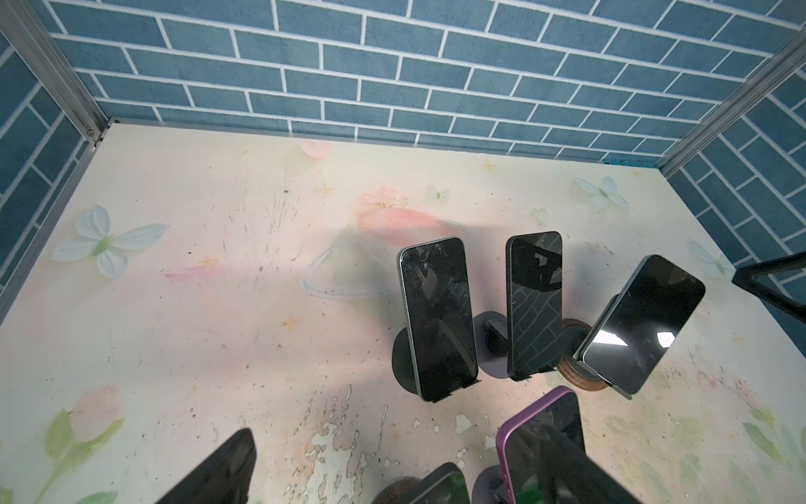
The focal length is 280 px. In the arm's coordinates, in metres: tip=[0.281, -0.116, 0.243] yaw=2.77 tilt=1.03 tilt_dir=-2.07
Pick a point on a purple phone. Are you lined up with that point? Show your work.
Purple phone: at (540, 445)
Where the gripper would land if lowered straight down: (344, 458)
Error right in the image ≈ 0.044 m
Error up in the image ≈ -0.002 m
Image right, in the arm's axes = (cos(yaw), sin(yaw)) = (cos(2.77), sin(2.77)) = (-0.932, 0.363)
Image up, in the arm's axes = (-sin(yaw), cos(yaw)) = (-0.363, -0.932)
Move = error right × image right + error up × image up = 0.044 × (-0.932, 0.363) + (-0.002) × (-0.363, -0.932) = (-0.040, 0.018) m
New position = tip + move = (0.281, -0.116) + (-0.040, 0.018) = (0.241, -0.098) m
Distance to move = √((-0.040)² + 0.018²) = 0.044 m
Lined up (within 0.02 m)? 0.044 ≥ 0.02, so no
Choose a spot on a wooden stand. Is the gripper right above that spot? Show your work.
Wooden stand: at (575, 371)
Where the gripper would land if lowered straight down: (344, 458)
Error right in the image ≈ 0.303 m
Error up in the image ≈ 0.090 m
Image right, in the arm's axes = (cos(yaw), sin(yaw)) = (cos(2.77), sin(2.77)) = (-0.932, 0.363)
Image up, in the arm's axes = (-sin(yaw), cos(yaw)) = (-0.363, -0.932)
Move = error right × image right + error up × image up = 0.303 × (-0.932, 0.363) + 0.090 × (-0.363, -0.932) = (-0.315, 0.026) m
New position = tip + move = (0.281, -0.116) + (-0.315, 0.026) = (-0.034, -0.090) m
Distance to move = √((-0.315)² + 0.026²) = 0.316 m
Lined up (within 0.02 m)? 0.316 ≥ 0.02, so no
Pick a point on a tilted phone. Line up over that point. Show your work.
Tilted phone: at (641, 322)
Where the gripper would land if lowered straight down: (344, 458)
Error right in the image ≈ 0.328 m
Error up in the image ≈ 0.120 m
Image right, in the arm's axes = (cos(yaw), sin(yaw)) = (cos(2.77), sin(2.77)) = (-0.932, 0.363)
Image up, in the arm's axes = (-sin(yaw), cos(yaw)) = (-0.363, -0.932)
Move = error right × image right + error up × image up = 0.328 × (-0.932, 0.363) + 0.120 × (-0.363, -0.932) = (-0.349, 0.007) m
New position = tip + move = (0.281, -0.116) + (-0.349, 0.007) = (-0.068, -0.109) m
Distance to move = √((-0.349)² + 0.007²) = 0.349 m
Lined up before the move (within 0.02 m)? 0.349 ≥ 0.02, so no
